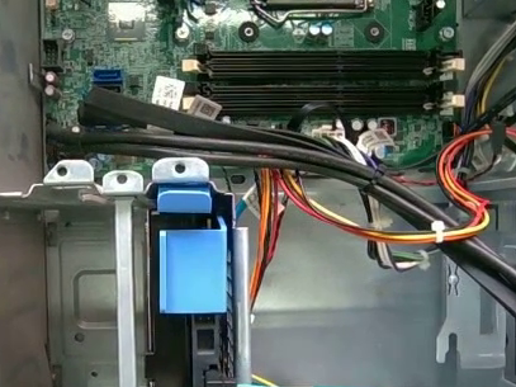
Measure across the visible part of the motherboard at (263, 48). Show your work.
Real size ≈ 24.4 cm
Opposite edges: (42, 48), (454, 48)
Apparent size = 454 - 42 = 412 px
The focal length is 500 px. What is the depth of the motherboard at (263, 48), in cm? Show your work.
Depth = focal length · real size / apparent size = 500 · 24.4 / 412 = 29.6 cm
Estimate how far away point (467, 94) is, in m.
0.292
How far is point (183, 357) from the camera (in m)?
0.163
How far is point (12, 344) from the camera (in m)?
0.229
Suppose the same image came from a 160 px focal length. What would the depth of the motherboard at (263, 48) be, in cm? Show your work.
Depth = focal length · real size / apparent size = 160 · 24.4 / 412 = 9.5 cm
